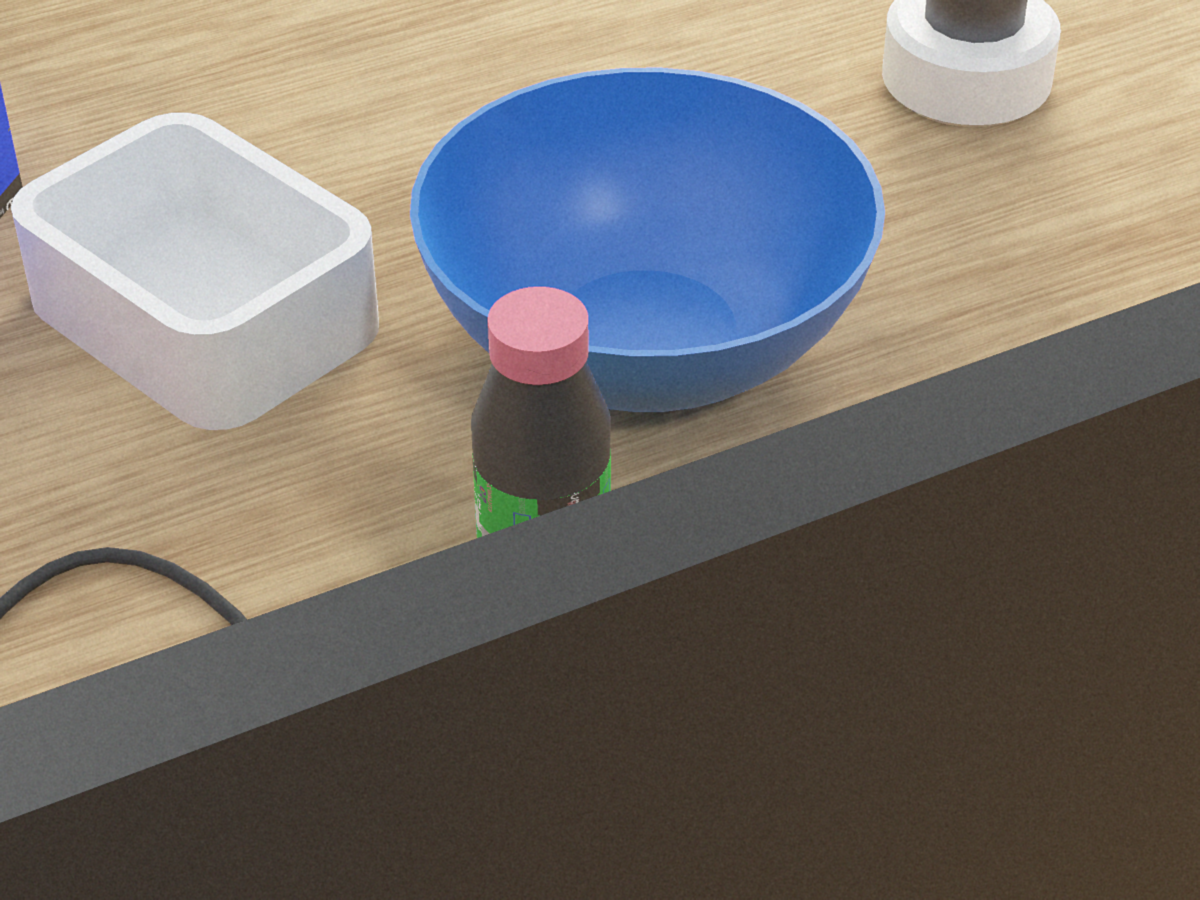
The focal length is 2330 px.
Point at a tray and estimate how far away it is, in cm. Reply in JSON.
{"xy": [203, 263], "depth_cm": 92.6}
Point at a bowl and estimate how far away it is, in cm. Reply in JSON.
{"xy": [655, 225], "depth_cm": 92.9}
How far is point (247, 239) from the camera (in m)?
0.937
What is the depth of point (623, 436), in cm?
85.6
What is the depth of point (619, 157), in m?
0.927
